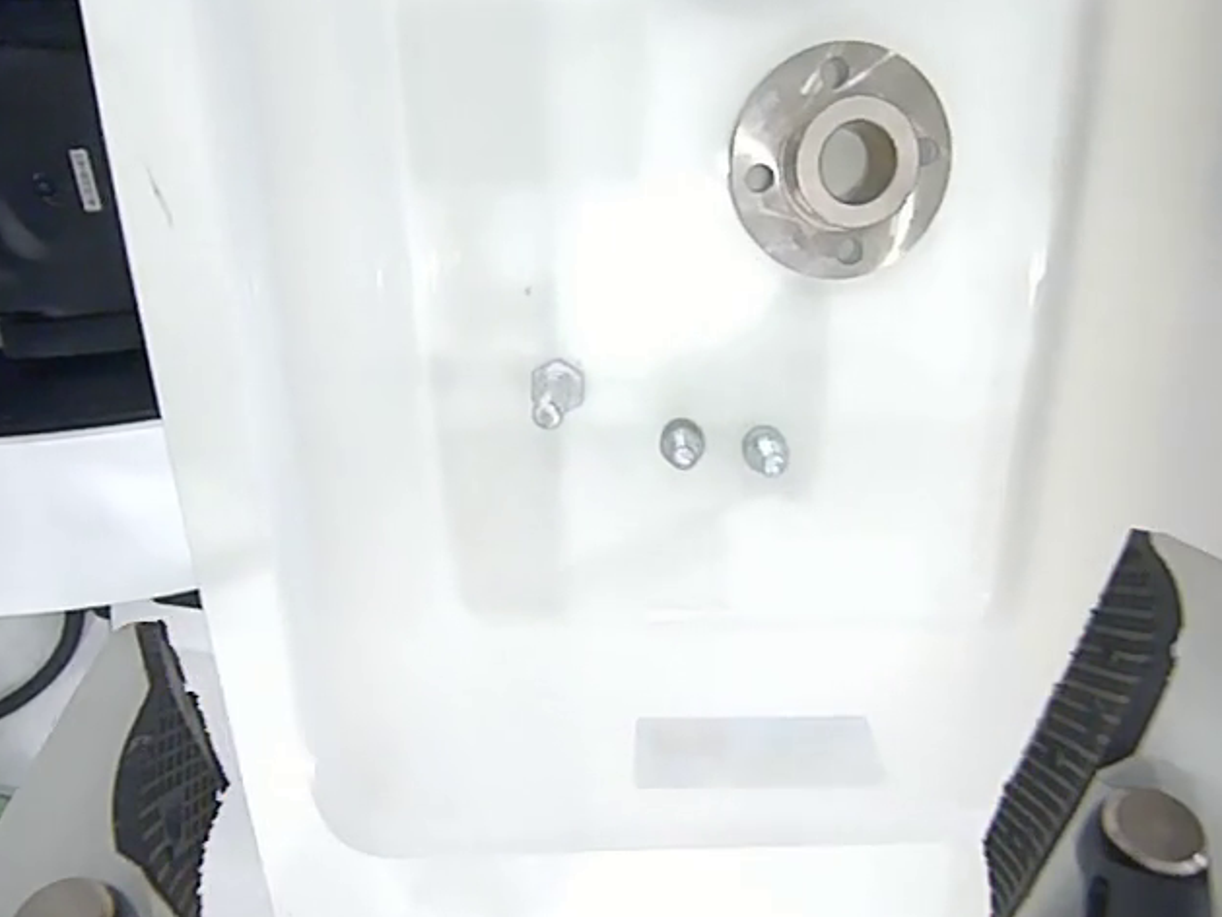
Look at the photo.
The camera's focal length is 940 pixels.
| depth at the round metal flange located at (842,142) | 9.2in |
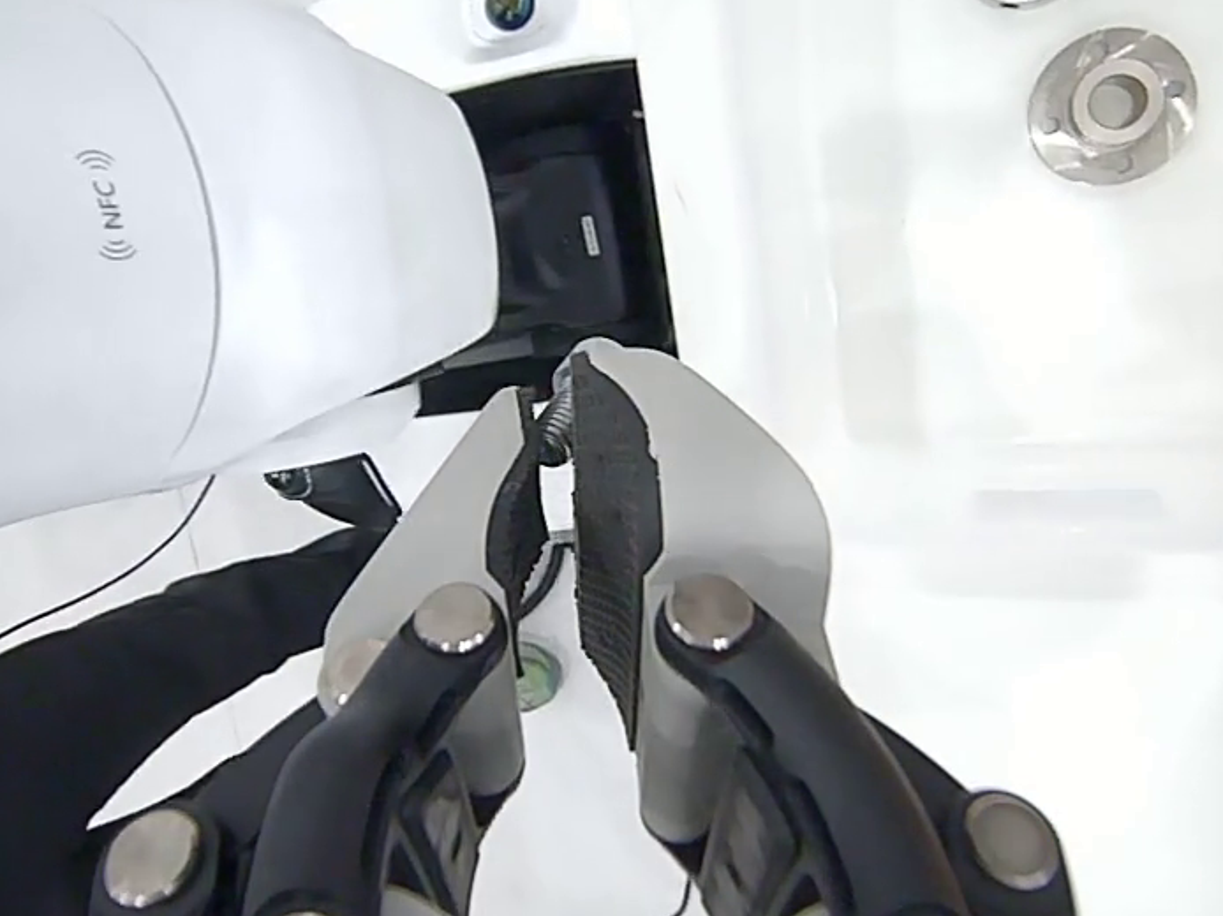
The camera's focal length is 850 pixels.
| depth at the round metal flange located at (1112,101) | 11.9in |
